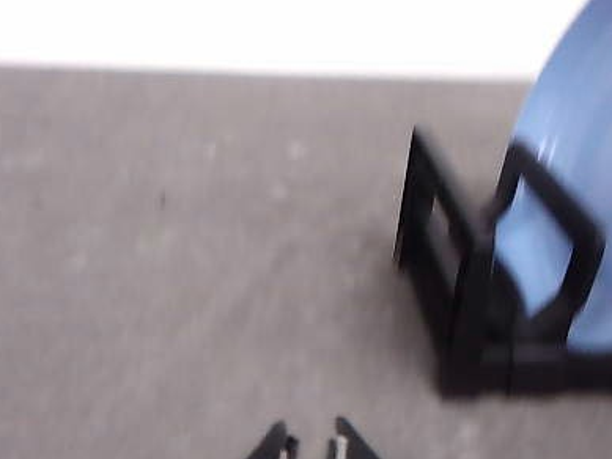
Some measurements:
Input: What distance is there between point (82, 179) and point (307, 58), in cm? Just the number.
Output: 30.5
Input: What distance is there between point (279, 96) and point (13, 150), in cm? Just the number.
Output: 23.8
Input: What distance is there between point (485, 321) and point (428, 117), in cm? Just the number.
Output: 35.9
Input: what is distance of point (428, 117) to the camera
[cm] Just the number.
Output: 62.7
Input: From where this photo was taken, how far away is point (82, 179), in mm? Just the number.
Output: 484
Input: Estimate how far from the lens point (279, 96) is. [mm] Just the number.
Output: 655
